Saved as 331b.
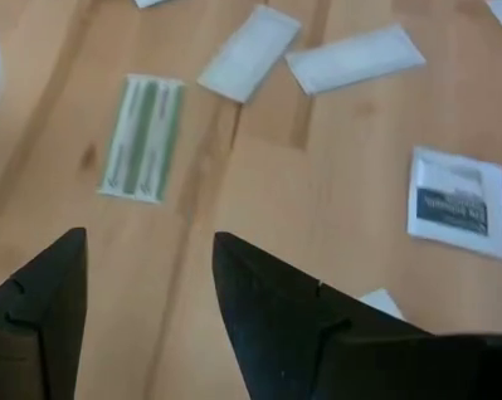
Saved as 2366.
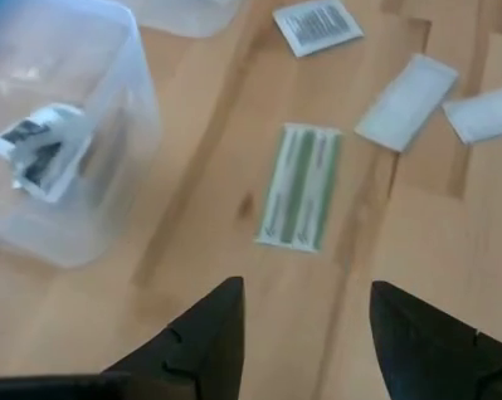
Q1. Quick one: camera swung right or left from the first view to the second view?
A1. left

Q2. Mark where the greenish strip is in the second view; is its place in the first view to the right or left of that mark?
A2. left

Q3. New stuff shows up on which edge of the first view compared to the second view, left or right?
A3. right

